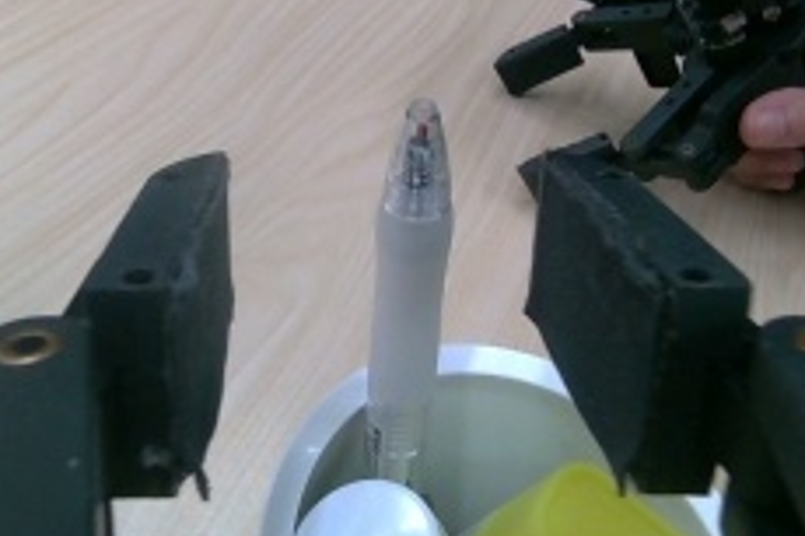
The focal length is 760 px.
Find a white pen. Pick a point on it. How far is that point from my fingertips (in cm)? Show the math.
Where the fingertips would meet: at (376, 215), depth ≈ 11.4 cm
White pen: at (411, 229), depth ≈ 11.0 cm
Forward = object depth − fingertip depth = 11.0 − 11.4 = -0.4 cm
Right of the fingertips ≈ 0.5 cm
Down from the fingertips ≈ 0.2 cm
Total distance = √(forward² + right² + down²) = √((-0.4)² + 0.5² + 0.2²) = 0.7 cm
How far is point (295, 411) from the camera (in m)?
0.24
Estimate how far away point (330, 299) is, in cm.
27.6
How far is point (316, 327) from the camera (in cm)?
26.7
